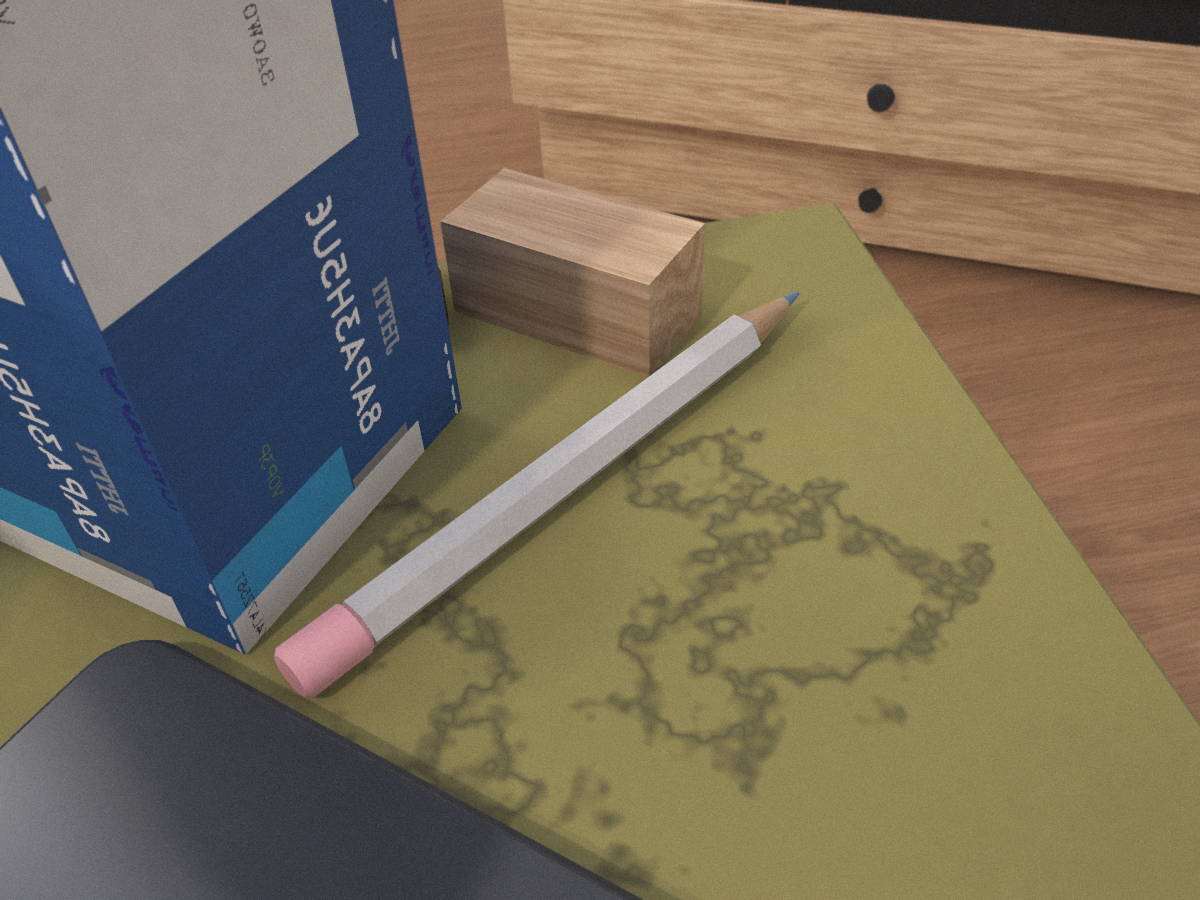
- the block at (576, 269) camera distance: 9 inches
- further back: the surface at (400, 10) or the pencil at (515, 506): the surface at (400, 10)
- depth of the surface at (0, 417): 7 inches
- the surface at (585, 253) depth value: 9 inches
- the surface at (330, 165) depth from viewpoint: 7 inches
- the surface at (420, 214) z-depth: 8 inches
